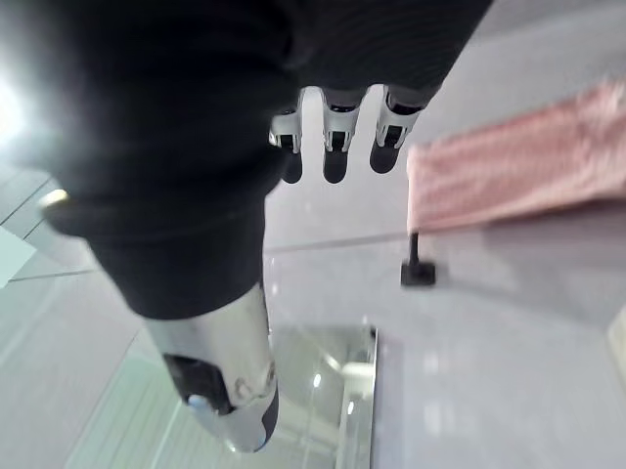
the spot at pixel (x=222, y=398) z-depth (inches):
3.0
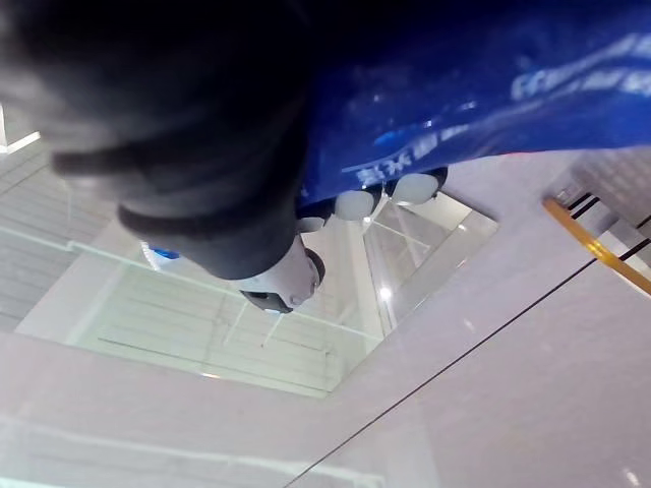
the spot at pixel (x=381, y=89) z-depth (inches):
2.9
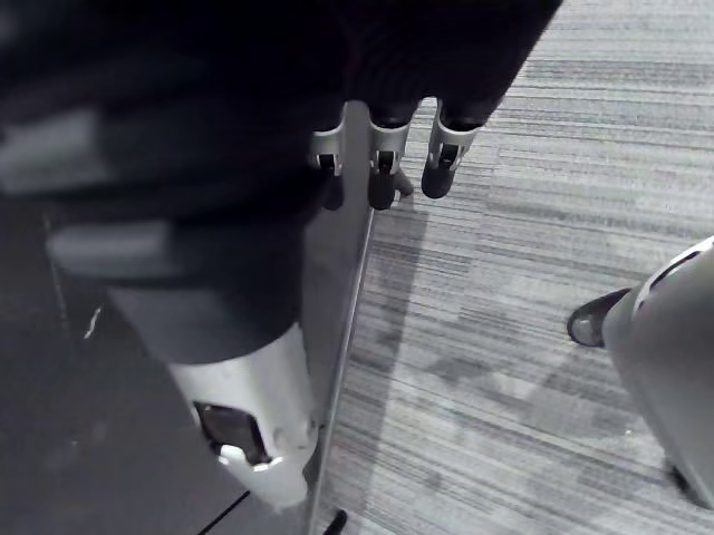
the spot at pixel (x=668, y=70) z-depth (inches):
18.7
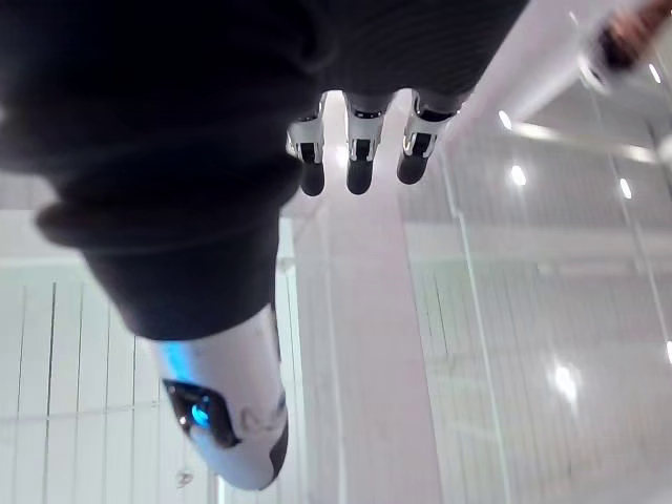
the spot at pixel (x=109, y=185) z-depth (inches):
2.0
